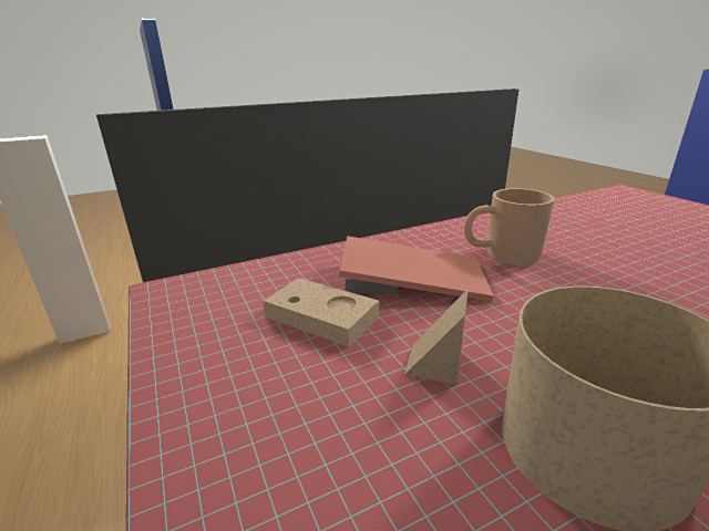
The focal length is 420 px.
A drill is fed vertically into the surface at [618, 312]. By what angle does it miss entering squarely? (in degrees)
89°

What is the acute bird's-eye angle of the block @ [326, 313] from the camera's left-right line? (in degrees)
31°

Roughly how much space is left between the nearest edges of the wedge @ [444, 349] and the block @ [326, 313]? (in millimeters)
51mm

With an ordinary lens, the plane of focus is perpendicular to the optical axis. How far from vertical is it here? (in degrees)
26°

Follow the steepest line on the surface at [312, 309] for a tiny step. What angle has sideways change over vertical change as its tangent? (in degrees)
90°

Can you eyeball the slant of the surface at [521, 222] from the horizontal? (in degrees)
89°

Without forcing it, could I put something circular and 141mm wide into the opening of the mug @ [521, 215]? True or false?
false

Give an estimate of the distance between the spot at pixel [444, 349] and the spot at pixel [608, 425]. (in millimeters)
137mm

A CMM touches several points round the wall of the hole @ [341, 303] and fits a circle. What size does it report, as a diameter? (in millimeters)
30mm

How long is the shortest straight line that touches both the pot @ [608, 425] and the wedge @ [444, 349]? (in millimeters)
42mm

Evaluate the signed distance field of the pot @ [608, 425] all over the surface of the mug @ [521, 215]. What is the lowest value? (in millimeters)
228mm

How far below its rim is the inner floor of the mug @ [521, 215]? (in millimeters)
79mm

